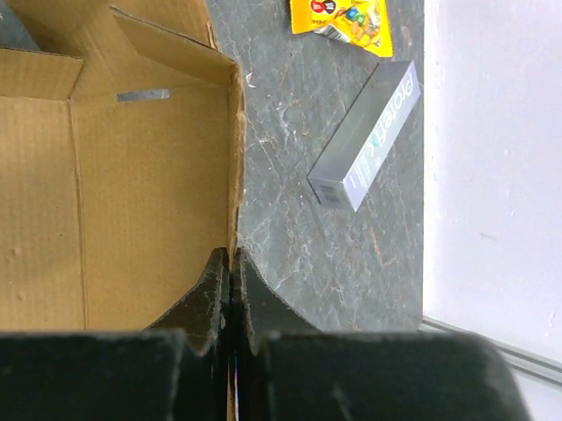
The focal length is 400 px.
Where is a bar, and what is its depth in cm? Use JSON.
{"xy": [366, 133], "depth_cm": 36.9}
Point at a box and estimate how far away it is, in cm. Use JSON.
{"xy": [95, 189], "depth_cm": 20.3}
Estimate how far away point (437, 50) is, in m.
0.524
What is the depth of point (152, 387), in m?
0.032
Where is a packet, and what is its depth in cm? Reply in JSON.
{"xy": [341, 0], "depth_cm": 30.5}
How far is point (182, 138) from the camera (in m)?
0.173
